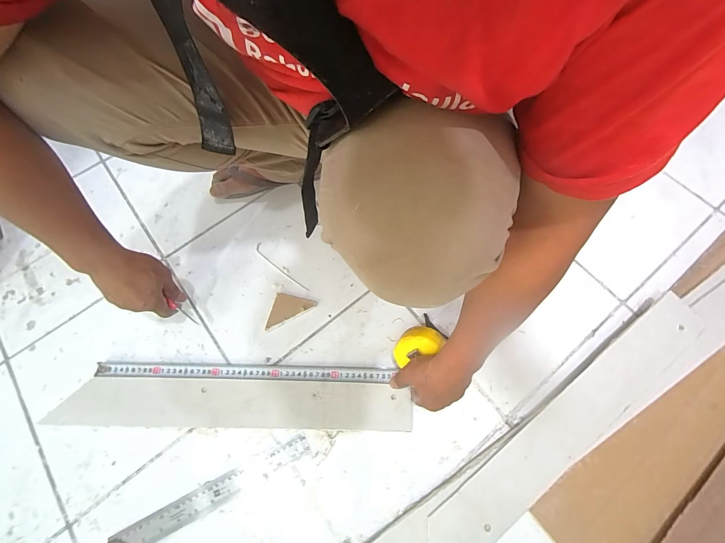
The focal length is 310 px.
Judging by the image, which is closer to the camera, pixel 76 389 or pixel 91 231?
pixel 91 231

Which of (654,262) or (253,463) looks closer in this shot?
(253,463)

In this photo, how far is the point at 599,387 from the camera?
1.518ft

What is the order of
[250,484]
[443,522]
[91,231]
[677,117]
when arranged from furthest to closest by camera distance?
[250,484]
[443,522]
[91,231]
[677,117]

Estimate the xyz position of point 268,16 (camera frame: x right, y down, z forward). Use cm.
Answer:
(-4.8, -13.0, 15.8)

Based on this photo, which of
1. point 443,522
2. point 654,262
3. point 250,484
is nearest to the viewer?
point 443,522

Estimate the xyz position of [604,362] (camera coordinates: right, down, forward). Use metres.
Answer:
(0.369, 0.138, 0.474)

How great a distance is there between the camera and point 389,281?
8.57 inches

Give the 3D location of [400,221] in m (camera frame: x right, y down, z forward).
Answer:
(0.023, -0.031, 0.191)

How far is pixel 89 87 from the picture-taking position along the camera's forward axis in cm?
27.5

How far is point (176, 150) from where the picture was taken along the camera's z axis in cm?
36.1

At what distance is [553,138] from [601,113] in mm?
31

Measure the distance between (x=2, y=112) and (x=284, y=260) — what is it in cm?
37.2

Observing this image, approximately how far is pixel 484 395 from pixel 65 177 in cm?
61.9

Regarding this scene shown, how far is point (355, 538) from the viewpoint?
0.433 meters

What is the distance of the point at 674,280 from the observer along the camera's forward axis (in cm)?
54.6

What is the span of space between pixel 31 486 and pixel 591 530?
0.806 metres

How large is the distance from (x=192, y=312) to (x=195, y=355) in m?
0.075

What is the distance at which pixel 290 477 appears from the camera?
46.3 centimetres

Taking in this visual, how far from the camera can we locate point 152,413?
491 mm

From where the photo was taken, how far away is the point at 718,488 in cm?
41.8

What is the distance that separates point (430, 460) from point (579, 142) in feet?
1.495

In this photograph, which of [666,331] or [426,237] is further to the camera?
[666,331]
